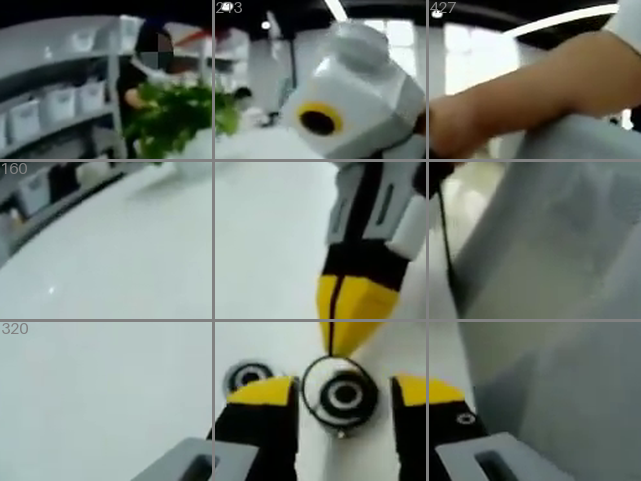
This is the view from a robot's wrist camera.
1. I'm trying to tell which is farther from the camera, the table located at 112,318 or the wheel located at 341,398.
table
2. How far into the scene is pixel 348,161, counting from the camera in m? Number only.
0.186
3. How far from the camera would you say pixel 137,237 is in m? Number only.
0.411
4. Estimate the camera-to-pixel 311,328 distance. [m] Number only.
0.216
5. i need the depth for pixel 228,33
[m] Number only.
3.129
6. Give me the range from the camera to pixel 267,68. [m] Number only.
4.320
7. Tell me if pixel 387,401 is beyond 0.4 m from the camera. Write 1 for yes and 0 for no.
0
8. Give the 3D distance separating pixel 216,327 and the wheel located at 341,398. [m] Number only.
0.134
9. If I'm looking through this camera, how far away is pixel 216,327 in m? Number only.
0.224
